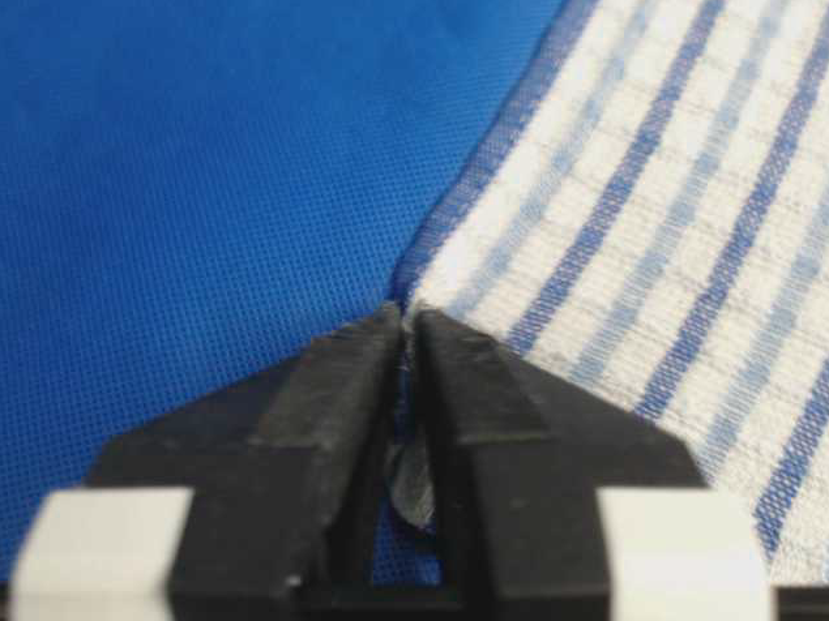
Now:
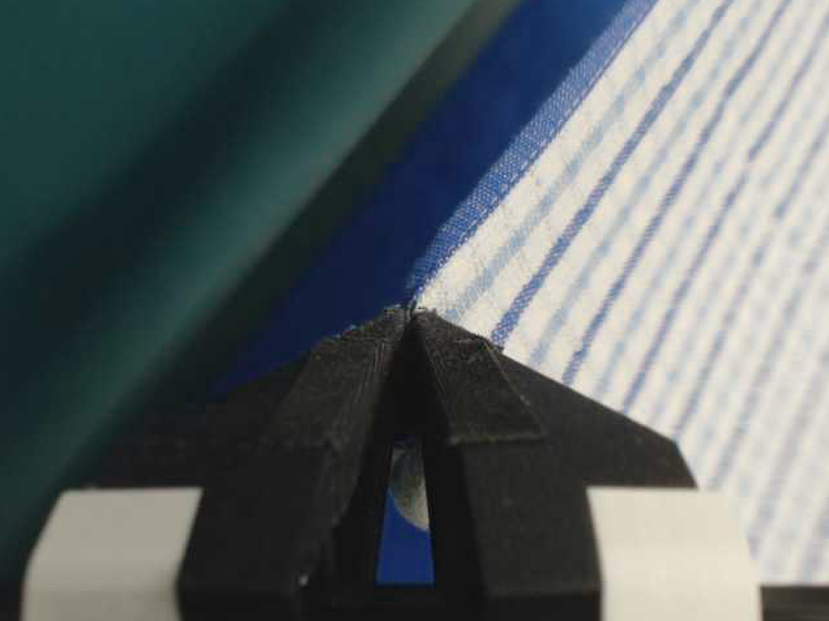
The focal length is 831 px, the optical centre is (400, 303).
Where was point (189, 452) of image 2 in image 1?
on the gripper
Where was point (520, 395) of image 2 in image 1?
on the gripper
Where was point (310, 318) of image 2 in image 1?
out of view
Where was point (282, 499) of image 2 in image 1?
on the gripper
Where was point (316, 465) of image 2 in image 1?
on the gripper
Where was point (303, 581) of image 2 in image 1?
on the gripper
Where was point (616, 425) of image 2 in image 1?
on the gripper
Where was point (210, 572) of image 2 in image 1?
on the gripper
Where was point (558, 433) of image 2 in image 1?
on the gripper
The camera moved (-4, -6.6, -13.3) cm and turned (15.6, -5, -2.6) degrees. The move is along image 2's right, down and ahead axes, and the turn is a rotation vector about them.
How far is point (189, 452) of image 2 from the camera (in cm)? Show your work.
In image 1: it moves with the camera, so can't triangulate
Depth by eye ≈ 9.2 cm
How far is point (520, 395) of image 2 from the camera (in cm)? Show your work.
In image 1: it moves with the camera, so can't triangulate
Depth by eye ≈ 10.9 cm
